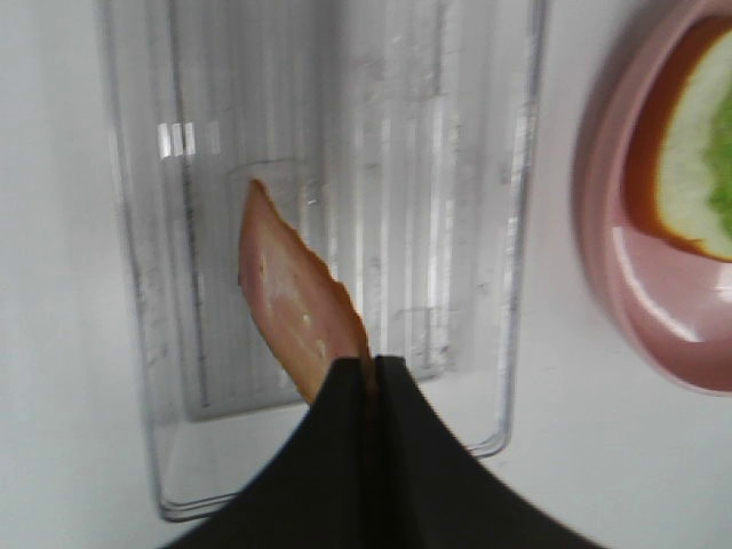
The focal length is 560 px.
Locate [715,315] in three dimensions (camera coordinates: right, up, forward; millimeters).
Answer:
(181, -34, 294)

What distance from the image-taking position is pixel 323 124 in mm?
222

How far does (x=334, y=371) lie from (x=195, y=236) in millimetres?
130

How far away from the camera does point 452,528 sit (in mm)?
62

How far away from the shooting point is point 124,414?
0.232 m

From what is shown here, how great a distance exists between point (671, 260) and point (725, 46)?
3.92 inches

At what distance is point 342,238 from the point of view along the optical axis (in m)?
0.236

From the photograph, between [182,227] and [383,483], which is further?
[182,227]

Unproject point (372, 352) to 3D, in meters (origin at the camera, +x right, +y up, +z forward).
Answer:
(0.004, -0.047, 0.254)

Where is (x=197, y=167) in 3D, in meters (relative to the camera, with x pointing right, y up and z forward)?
(-0.063, 0.031, 0.214)

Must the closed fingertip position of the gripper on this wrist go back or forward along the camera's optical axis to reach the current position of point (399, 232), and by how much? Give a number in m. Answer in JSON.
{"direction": "forward", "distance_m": 0.122}

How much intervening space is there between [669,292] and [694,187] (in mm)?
62

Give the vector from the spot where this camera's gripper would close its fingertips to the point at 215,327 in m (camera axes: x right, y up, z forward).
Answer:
(-0.061, 0.000, 0.111)

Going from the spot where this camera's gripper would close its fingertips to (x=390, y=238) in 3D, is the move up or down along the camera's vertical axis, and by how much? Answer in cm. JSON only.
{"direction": "up", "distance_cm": 3.6}

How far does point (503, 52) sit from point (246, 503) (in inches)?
8.28

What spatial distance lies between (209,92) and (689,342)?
25.7cm

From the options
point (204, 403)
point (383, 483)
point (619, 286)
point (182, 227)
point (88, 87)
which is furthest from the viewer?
point (619, 286)

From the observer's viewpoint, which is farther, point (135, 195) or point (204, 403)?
point (204, 403)

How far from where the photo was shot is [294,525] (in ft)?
0.207

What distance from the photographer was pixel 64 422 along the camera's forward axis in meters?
0.227

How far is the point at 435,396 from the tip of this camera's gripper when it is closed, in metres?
0.158

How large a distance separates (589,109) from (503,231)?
0.065 m

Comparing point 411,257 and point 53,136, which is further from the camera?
point 411,257

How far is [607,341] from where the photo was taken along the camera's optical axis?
0.948ft

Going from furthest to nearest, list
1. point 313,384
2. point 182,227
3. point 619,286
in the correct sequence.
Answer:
point 619,286
point 182,227
point 313,384

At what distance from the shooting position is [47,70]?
19.3 cm

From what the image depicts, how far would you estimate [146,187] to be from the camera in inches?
8.33
